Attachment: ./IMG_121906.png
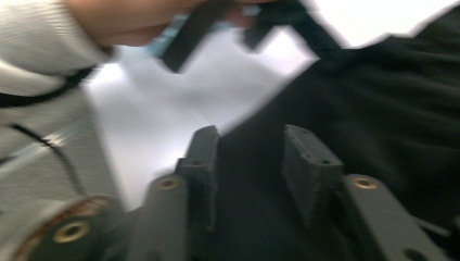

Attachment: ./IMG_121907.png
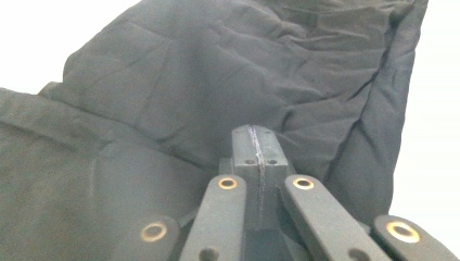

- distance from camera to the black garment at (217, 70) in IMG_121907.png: 15.5 centimetres.
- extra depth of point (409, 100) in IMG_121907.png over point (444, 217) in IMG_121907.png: 3.3 centimetres.
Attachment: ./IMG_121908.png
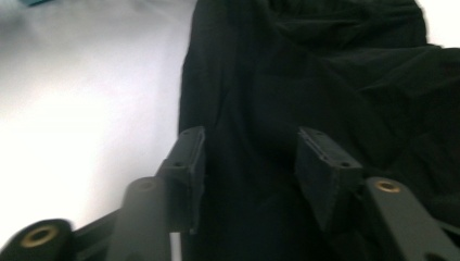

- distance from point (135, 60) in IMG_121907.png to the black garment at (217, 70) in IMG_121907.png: 6.0 centimetres.
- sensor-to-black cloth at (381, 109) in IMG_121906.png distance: 19.2 centimetres.
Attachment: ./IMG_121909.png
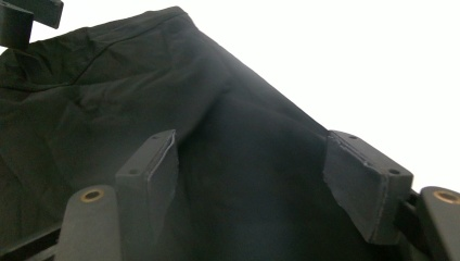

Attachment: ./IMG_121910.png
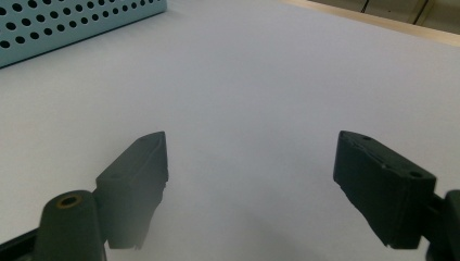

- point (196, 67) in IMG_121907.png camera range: 16.0 centimetres.
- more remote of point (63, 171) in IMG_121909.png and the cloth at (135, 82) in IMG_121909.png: The cloth at (135, 82) in IMG_121909.png.
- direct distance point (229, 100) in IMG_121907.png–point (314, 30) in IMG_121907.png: 8.9 centimetres.
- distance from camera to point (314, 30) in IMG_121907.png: 17.3 centimetres.
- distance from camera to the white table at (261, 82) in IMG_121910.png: 25.0 centimetres.
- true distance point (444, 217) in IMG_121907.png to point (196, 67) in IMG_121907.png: 15.7 centimetres.
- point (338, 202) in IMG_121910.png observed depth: 15.5 centimetres.
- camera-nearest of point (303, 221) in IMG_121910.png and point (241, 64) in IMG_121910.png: Point (303, 221) in IMG_121910.png.
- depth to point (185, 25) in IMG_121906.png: 18.8 centimetres.
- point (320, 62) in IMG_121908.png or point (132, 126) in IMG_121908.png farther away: Point (320, 62) in IMG_121908.png.
